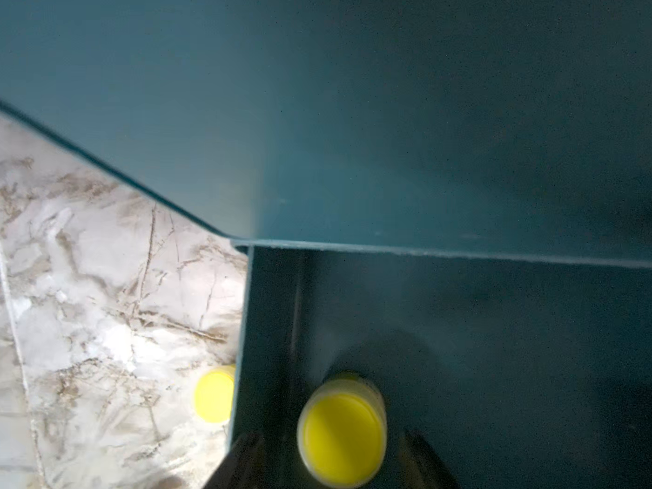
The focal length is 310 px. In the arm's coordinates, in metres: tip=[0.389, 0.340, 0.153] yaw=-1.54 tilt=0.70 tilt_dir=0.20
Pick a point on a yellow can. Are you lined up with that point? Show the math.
Yellow can: pixel (343, 429)
Spot straight below the gripper: (342, 428)
Offset right in the picture: about 0.001 m
Offset up in the picture: about -0.001 m
Picture right, in the arm's axes = (cos(yaw), sin(yaw)) = (cos(-1.54), sin(-1.54)) = (0.031, -1.000)
Picture up, in the arm's axes = (-sin(yaw), cos(yaw)) = (1.000, 0.031)
Move = offset right * picture right + offset up * picture up = 0.001 * (0.031, -1.000) + (-0.001) * (1.000, 0.031) = (-0.001, -0.001) m
Goal = tip + move = (0.389, 0.340) + (-0.001, -0.001) = (0.388, 0.339) m
Length of the move = sqrt((-0.001)^2 + (-0.001)^2) = 0.001 m
Lined up (within 0.02 m)? 0.001 < 0.02, so yes
